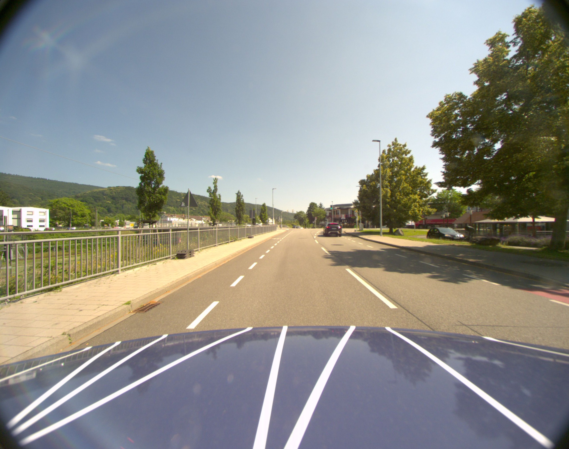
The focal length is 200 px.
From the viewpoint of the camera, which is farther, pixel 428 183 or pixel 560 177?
pixel 428 183

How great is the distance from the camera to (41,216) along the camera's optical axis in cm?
7984

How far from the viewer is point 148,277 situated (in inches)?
235

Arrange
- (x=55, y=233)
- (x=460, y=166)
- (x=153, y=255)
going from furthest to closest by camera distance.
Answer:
1. (x=55, y=233)
2. (x=460, y=166)
3. (x=153, y=255)

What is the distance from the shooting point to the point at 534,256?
27.2 feet

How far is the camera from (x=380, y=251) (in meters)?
11.4

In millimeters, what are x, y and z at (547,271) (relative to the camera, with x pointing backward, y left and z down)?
(-6100, -7988, 1367)

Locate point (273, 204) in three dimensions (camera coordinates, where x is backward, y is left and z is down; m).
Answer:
(-43.20, 2.52, -4.78)

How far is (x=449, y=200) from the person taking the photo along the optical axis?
2296 inches

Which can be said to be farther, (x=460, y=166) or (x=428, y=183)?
(x=428, y=183)

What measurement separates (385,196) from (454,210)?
153 ft

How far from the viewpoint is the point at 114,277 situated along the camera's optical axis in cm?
581

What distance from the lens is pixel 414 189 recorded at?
2751cm

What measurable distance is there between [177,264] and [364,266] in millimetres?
7325

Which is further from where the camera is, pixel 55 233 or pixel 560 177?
pixel 55 233

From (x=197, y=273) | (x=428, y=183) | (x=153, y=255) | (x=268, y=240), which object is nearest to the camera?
(x=197, y=273)

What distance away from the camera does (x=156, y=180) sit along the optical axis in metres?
9.49

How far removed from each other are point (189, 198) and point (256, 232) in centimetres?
1679

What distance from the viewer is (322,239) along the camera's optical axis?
766 inches

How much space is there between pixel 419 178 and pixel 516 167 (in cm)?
1768

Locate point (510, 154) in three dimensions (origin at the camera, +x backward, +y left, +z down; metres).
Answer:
(-8.23, -9.28, -2.99)

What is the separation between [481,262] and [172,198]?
45.7ft

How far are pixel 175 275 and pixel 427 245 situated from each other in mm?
14217
